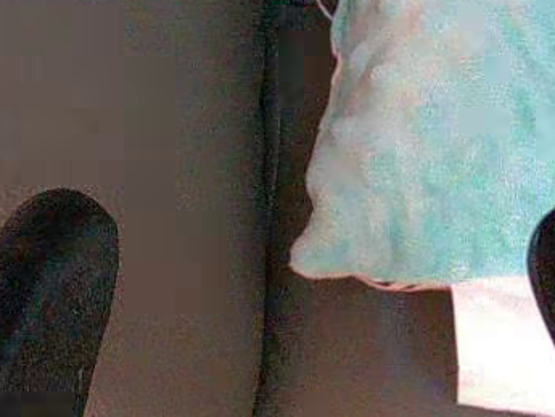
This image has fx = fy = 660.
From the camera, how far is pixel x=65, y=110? It's 16.7 cm away.
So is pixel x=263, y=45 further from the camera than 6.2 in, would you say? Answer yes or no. Yes.
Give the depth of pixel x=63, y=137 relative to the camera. Close to 16.5 cm.
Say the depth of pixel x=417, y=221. 18.4 cm or so.
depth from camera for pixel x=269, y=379 Maybe 23.5 cm.
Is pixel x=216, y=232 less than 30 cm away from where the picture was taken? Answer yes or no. Yes.
